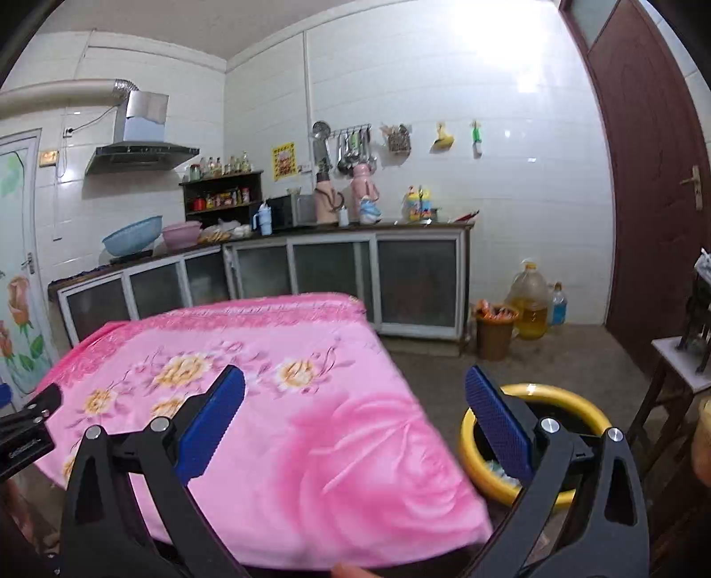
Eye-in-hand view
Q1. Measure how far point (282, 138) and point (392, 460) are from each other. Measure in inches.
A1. 99.7 in

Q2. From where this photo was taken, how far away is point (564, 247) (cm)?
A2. 148.5 cm, roughly.

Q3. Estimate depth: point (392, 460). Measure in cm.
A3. The depth is 25.6 cm.

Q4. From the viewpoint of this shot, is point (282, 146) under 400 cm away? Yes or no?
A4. yes

